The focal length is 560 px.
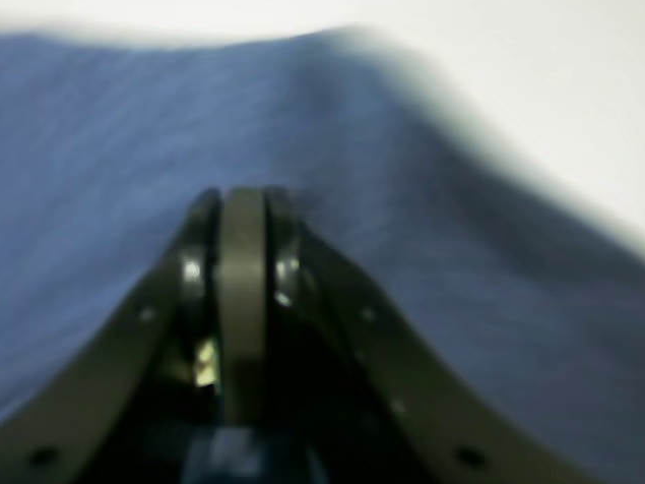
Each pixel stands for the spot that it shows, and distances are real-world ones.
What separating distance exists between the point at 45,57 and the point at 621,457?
175 mm

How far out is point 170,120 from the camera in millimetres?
143

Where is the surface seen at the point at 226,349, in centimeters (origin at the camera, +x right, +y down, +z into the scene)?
(-1.6, 1.8, 9.3)

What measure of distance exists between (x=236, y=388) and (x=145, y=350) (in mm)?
27

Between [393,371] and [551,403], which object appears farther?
[551,403]

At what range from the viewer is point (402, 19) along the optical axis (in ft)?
0.535

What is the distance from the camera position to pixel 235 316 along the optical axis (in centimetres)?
9.2

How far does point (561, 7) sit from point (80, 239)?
0.488 ft

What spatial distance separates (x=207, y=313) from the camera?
3.65 inches

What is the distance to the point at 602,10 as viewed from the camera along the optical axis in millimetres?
168

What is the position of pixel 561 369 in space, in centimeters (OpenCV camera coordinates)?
(5.6, 3.0, 13.5)

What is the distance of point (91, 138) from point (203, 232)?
0.204 ft

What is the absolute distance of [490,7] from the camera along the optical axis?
16.6 cm

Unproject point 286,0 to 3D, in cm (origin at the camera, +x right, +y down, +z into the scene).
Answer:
(-1.1, -6.9, 16.2)

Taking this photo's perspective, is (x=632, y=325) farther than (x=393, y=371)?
Yes

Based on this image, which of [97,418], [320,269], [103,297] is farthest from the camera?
[103,297]

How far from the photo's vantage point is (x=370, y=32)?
162mm

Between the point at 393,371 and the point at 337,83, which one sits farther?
the point at 337,83

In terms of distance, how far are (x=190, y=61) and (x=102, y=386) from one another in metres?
0.109

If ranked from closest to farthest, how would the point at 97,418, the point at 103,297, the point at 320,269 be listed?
the point at 97,418
the point at 320,269
the point at 103,297

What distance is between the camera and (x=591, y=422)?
0.432ft

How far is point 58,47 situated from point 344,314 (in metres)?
0.120

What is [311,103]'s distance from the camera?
147 mm
